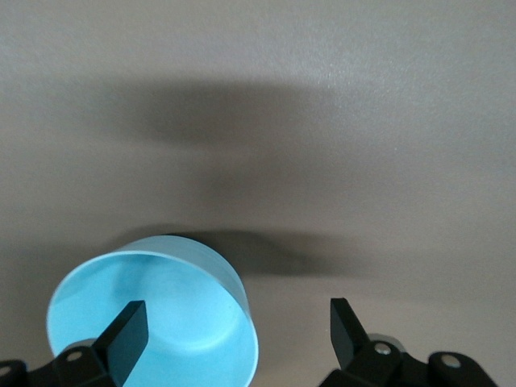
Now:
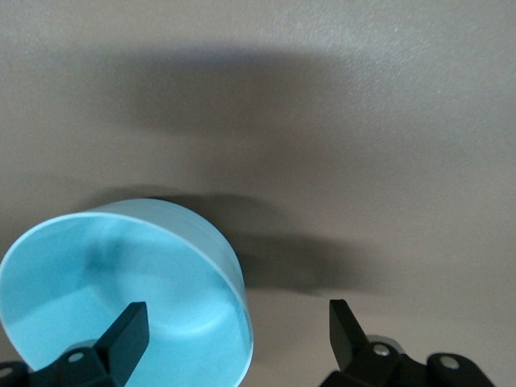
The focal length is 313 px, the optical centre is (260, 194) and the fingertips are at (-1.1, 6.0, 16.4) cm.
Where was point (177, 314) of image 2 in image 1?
[192, 332]
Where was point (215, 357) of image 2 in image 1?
[226, 367]
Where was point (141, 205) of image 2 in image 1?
[157, 241]
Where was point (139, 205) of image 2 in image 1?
[155, 241]
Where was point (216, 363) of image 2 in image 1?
[227, 373]
